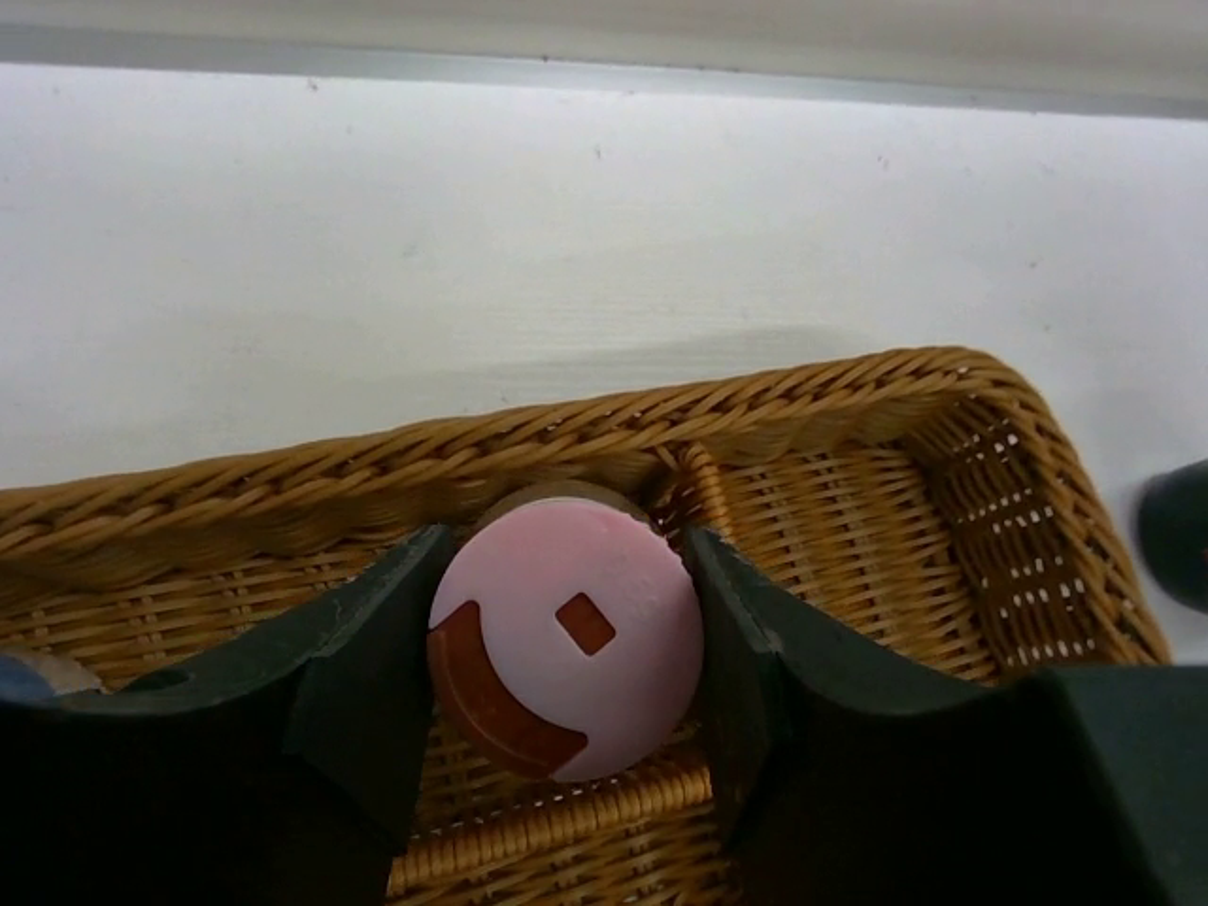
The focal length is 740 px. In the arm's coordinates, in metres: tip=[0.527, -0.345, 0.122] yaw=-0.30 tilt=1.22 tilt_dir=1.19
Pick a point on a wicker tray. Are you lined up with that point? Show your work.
Wicker tray: at (908, 486)
Going straight down, the gripper lands at: (566, 545)
Gap right in the picture ≈ 0.147 m
Gap up in the picture ≈ 0.049 m
Picture right, in the arm's axes = (cos(yaw), sin(yaw)) = (cos(-0.30), sin(-0.30)) = (0.955, -0.296)
Picture up, in the arm's axes = (-sin(yaw), cos(yaw)) = (0.296, 0.955)
Move = gap right × picture right + gap up × picture up = 0.147 × (0.955, -0.296) + 0.049 × (0.296, 0.955) = (0.155, 0.003) m
Goal = tip + move = (0.527, -0.345) + (0.155, 0.003) = (0.682, -0.342) m
Distance to move = √(0.155² + 0.003²) = 0.155 m
Lined up (within 0.02 m)? 0.155 ≥ 0.02, so no
